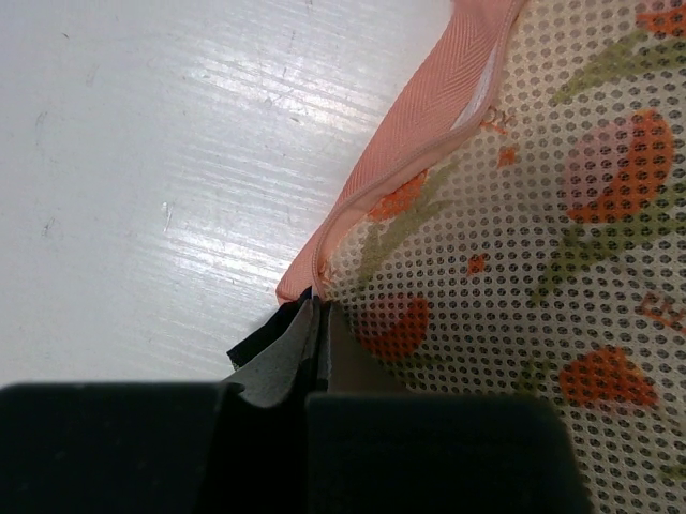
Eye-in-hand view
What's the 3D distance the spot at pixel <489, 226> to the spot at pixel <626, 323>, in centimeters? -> Approx. 4.4 centimeters
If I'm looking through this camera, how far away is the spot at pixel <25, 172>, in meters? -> Approx. 0.157 meters
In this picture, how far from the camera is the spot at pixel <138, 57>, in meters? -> Approx. 0.142 meters
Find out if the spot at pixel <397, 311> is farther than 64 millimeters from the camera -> Yes
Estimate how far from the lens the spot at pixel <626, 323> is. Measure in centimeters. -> Approx. 10.9 centimeters
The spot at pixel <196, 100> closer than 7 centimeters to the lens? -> No
